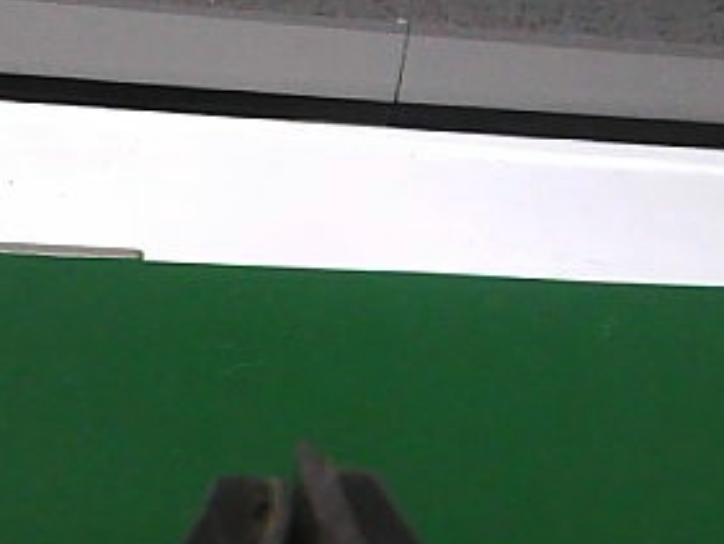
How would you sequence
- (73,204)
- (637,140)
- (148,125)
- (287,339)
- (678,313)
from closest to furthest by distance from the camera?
(287,339)
(678,313)
(73,204)
(148,125)
(637,140)

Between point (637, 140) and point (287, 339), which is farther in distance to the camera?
point (637, 140)

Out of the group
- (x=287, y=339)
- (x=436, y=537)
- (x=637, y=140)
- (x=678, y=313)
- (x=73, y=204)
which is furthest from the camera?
(x=637, y=140)

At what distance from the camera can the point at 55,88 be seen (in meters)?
0.584

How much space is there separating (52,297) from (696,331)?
0.204 metres

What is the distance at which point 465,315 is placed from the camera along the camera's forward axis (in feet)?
1.320

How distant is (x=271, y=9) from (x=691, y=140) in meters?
0.216

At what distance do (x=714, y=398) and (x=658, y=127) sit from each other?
0.839 ft

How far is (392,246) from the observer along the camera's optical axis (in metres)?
0.535

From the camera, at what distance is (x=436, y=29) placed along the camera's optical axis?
568 millimetres

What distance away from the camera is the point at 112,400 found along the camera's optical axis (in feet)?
1.170

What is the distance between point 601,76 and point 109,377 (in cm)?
31.8

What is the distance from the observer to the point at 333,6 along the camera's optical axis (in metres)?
0.557

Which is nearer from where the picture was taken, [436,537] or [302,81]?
[436,537]

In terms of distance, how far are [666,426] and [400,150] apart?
245 mm

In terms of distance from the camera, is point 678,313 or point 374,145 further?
point 374,145

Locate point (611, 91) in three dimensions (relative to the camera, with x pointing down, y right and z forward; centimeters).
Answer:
(-8.4, 11.6, 60.0)

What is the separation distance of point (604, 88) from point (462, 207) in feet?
0.320

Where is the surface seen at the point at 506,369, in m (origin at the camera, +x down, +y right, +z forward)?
(0.030, 0.044, 0.387)

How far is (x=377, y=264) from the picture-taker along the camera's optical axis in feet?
1.722

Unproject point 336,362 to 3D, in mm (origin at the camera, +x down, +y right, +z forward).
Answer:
(27, -8, 380)

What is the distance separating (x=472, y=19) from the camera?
565 millimetres

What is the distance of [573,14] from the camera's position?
56.4 cm
